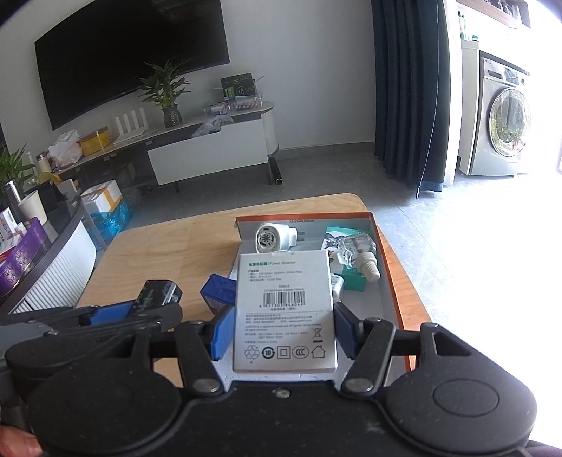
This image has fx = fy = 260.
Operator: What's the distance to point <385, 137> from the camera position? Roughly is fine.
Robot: I'd estimate 142 cm.
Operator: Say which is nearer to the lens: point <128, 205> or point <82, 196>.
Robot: Point <82, 196> is the nearer one.
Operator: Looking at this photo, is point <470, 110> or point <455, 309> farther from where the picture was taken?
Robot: Probably point <470, 110>.
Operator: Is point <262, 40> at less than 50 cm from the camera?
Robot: Nope
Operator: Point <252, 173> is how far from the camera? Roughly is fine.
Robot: I'd estimate 162 cm.
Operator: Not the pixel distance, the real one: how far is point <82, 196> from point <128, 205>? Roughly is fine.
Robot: Around 30 cm.
